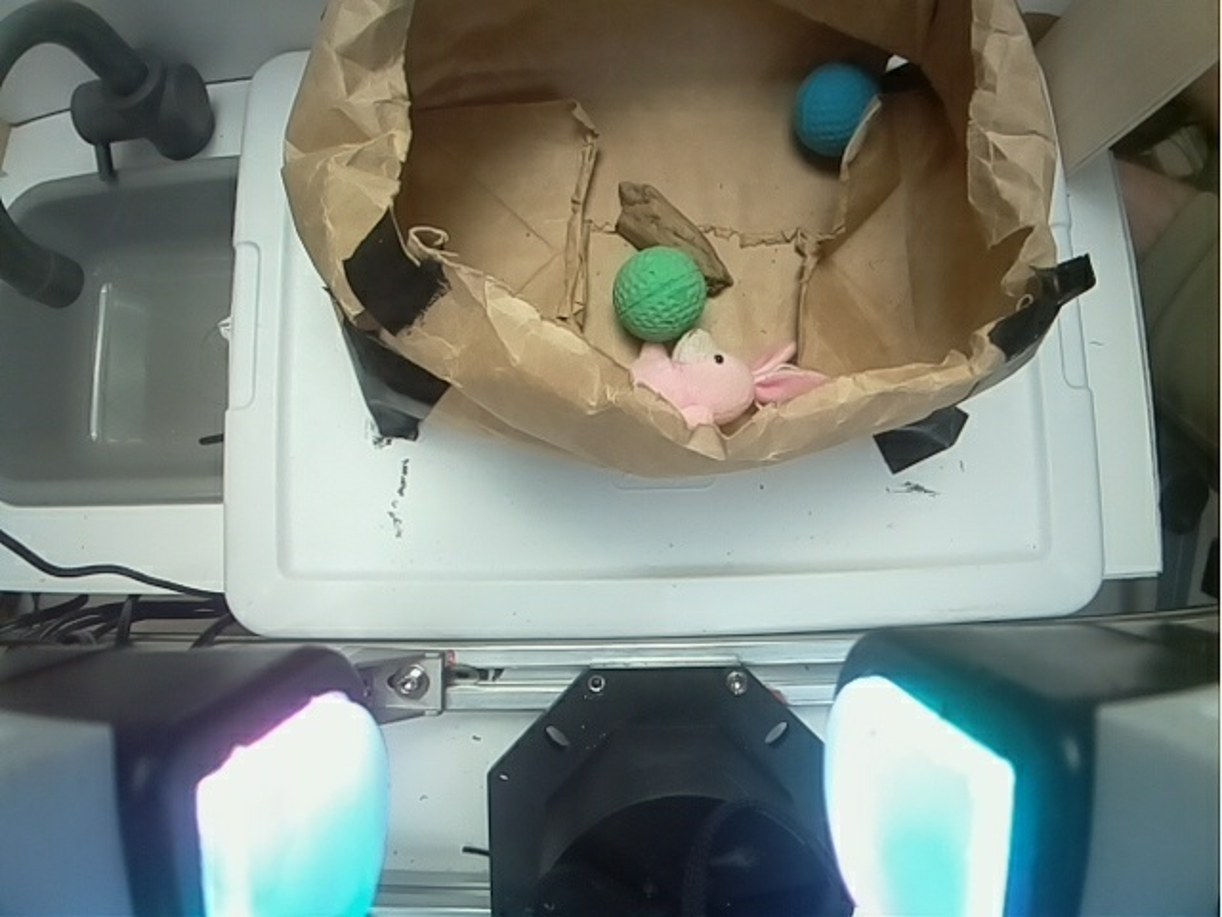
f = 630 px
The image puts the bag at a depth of 174 mm.
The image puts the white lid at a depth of 278 mm.
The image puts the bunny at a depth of 254 mm.
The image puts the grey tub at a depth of 368 mm.
